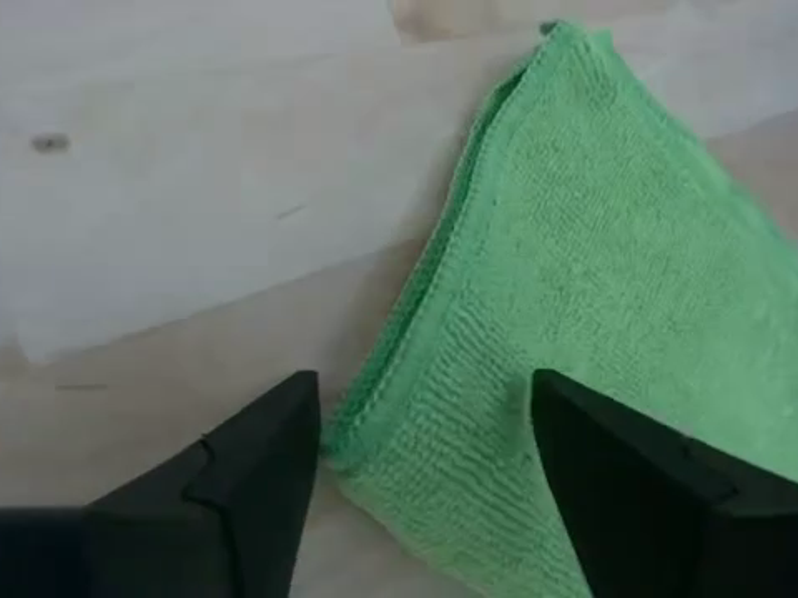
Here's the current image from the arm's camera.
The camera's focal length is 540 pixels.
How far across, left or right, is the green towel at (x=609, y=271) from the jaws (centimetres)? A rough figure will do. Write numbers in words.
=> Right: five centimetres
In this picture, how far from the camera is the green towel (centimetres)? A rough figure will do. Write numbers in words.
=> Fifteen centimetres
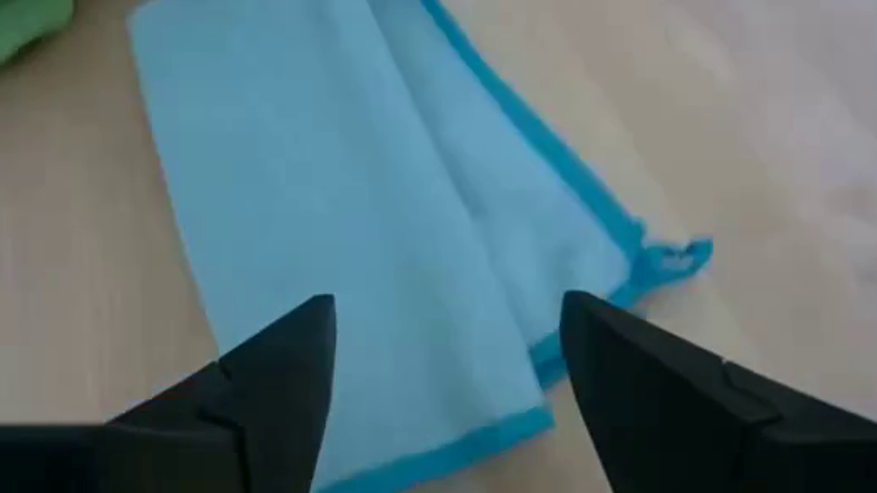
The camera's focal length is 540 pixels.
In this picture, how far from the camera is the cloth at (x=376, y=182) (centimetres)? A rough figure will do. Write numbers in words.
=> Eighteen centimetres
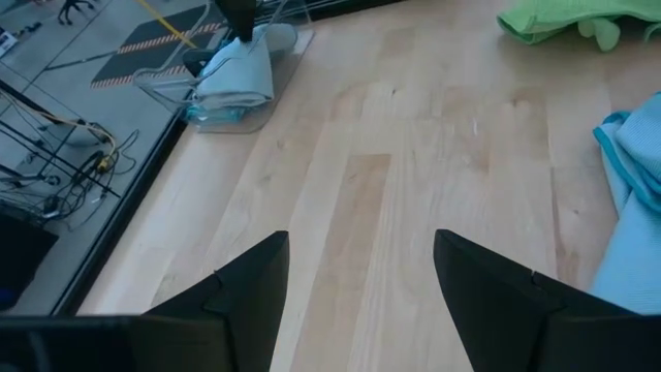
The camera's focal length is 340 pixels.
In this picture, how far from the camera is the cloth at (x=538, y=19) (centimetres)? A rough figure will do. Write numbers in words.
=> Thirty-two centimetres
